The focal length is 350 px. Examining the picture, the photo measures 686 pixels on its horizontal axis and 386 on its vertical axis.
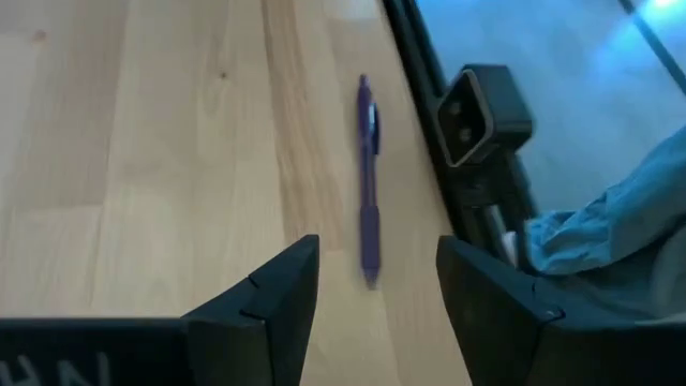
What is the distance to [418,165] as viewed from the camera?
8.64 inches

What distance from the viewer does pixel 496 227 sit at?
0.194 m

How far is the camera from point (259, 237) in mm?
186

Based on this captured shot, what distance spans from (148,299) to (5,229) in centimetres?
8.1

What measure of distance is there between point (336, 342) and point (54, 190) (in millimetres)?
168

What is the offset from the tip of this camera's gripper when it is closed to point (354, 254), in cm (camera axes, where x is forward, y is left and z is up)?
(8.0, 0.6, -1.3)

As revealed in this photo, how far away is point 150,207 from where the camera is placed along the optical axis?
18.5 cm

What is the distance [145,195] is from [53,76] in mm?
106

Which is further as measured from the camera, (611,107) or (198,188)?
(611,107)

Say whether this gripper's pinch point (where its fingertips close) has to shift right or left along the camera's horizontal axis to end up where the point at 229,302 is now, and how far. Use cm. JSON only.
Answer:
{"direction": "left", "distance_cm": 3.3}

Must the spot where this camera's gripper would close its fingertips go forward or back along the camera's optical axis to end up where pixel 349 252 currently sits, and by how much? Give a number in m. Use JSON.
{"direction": "forward", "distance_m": 0.080}

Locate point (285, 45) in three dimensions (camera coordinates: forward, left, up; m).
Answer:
(0.248, 0.043, 0.108)

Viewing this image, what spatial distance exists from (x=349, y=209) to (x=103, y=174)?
0.138 meters

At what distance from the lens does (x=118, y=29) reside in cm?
23.5

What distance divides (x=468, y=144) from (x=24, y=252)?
0.760 feet

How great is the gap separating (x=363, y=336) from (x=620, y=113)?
1.671 metres

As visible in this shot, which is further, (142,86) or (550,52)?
(550,52)

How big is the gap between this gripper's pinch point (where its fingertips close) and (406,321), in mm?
84

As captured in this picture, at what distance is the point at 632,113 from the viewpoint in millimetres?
1384

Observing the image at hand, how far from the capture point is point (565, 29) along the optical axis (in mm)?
1571

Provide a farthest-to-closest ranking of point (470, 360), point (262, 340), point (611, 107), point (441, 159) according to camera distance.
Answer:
point (611, 107) → point (441, 159) → point (470, 360) → point (262, 340)

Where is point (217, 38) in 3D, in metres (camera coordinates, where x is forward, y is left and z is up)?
(0.243, 0.091, 0.111)

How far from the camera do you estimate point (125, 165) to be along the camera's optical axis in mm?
194

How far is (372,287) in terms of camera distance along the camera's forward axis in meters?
0.182

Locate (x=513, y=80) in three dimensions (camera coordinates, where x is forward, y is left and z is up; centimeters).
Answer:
(18.3, -8.9, 6.1)

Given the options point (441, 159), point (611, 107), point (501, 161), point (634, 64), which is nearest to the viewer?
point (501, 161)
